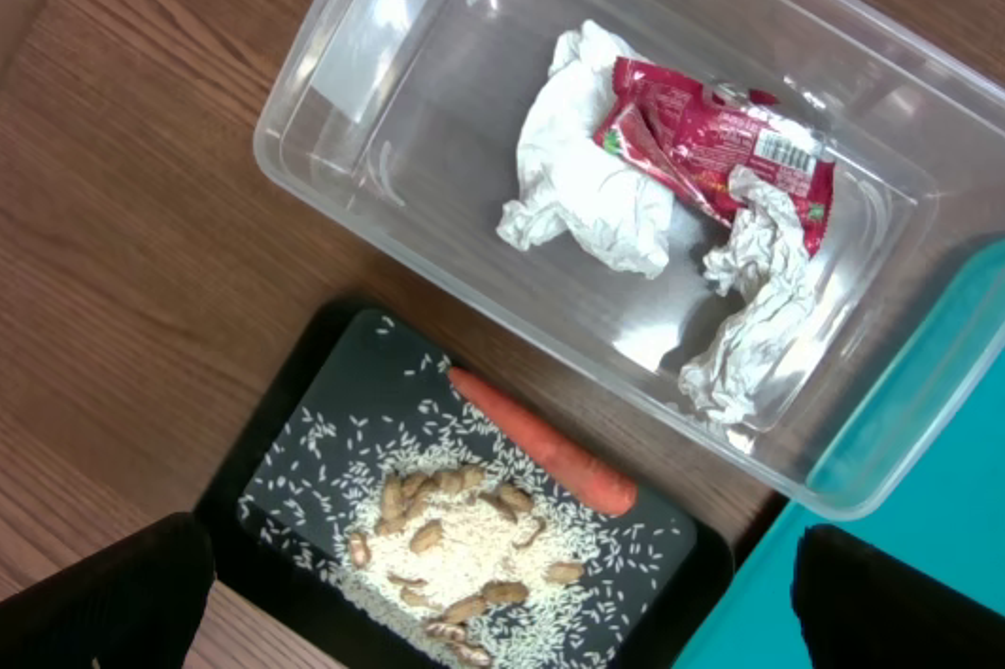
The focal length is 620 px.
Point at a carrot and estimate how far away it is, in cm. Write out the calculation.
Pixel: (605, 490)
Edges: (457, 391), (631, 508)
Size in the image = √((631 − 457)² + (508 − 391)²) = 210 px
Physical size ≈ 11.9 cm
Depth = focal length × physical size ÷ size in the image = 620 × 11.9 ÷ 210 = 35.1 cm
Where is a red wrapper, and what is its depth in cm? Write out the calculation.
Pixel: (684, 131)
Edges: (613, 111), (831, 189)
Size in the image = √((831 − 613)² + (189 − 111)²) = 232 px
Physical size ≈ 12.2 cm
Depth = focal length × physical size ÷ size in the image = 620 × 12.2 ÷ 232 = 32.6 cm
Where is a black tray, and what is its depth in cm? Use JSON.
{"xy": [357, 346], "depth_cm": 37.3}
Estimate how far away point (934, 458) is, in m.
0.36
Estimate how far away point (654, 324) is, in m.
0.36
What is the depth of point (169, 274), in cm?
38.0
